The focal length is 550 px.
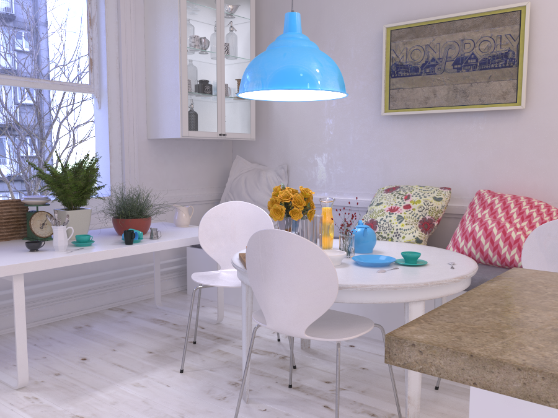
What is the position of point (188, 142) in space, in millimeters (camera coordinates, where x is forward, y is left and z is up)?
(4578, 750, 551)

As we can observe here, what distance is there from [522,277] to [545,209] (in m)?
2.20

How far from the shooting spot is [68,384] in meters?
2.66

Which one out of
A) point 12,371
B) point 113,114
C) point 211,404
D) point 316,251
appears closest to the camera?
point 316,251

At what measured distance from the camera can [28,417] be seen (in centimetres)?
233

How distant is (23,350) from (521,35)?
3252mm

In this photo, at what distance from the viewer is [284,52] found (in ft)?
8.49

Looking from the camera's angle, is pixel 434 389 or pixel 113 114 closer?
pixel 434 389

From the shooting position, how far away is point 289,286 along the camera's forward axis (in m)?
2.00

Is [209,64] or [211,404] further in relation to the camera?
[209,64]

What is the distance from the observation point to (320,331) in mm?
2138

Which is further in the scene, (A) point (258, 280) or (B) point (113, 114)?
(B) point (113, 114)

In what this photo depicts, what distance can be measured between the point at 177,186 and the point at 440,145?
2.09 m

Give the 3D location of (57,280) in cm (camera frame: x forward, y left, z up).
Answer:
(368, 148, -48)

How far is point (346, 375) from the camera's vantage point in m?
2.78

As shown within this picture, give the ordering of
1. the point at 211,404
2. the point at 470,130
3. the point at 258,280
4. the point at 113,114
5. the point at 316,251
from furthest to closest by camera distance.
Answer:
the point at 113,114, the point at 470,130, the point at 211,404, the point at 258,280, the point at 316,251

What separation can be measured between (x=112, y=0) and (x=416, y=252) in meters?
2.91

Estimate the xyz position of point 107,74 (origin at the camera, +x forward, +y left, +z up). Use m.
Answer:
(3.99, 1.24, 0.97)

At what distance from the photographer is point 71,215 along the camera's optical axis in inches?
124

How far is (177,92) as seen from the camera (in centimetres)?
399

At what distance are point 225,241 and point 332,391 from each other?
108 cm

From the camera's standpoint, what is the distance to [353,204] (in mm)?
4200

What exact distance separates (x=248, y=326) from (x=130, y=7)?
2.75 metres
